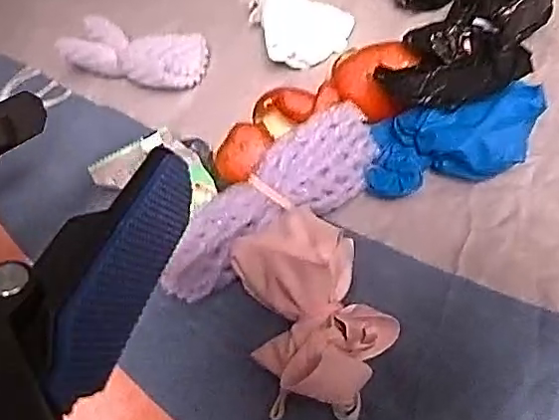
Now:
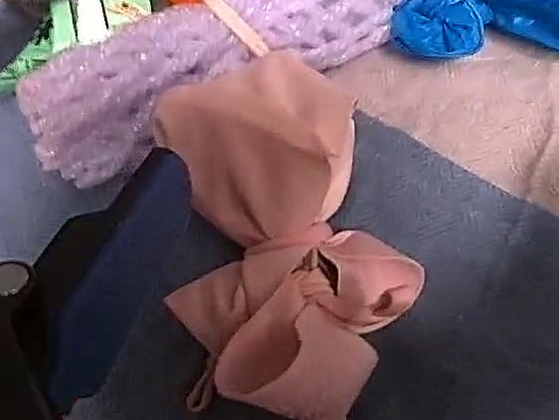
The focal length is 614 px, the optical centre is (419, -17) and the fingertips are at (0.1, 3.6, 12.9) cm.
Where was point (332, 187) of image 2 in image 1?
[340, 281]
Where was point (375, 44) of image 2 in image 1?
[357, 191]
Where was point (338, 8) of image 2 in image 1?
[330, 175]
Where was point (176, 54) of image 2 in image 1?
[237, 216]
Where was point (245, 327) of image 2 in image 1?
[293, 360]
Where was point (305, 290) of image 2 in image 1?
[327, 337]
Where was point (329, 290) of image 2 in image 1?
[341, 336]
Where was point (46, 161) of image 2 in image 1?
[168, 289]
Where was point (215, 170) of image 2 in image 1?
[270, 279]
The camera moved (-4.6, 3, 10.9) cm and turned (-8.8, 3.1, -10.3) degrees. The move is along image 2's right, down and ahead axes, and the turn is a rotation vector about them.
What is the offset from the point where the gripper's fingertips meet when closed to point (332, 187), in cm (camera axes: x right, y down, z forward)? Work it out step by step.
In image 1: (340, 281)
Lens distortion: too large to triangulate
Depth by eye ≈ 13.9 cm
Right of the camera ≈ -2.1 cm
Down from the camera ≈ 4.8 cm
Offset = (right, down, depth) - fingertips = (-2.1, 4.8, 13.9) - (0.1, 3.6, 12.9) = (-2.2, 1.2, 1.0) cm
Would closing now pinch that exact spot? maybe
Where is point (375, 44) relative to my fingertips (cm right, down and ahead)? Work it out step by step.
In image 1: (357, 191)
Lens distortion: too large to triangulate
Depth by eye ≈ 19.1 cm
Right of the camera = (x - centre x) × depth / focal length = (375 - 419) × 19.1 / 614 = -1.4 cm
Down from the camera = (y - centre y) × depth / focal length = (44 - (-17)) × 19.1 / 614 = 1.9 cm
Offset = (right, down, depth) - fingertips = (-1.4, 1.9, 19.1) - (0.1, 3.6, 12.9) = (-1.5, -1.7, 6.2) cm
Would closing now pinch that exact spot? no
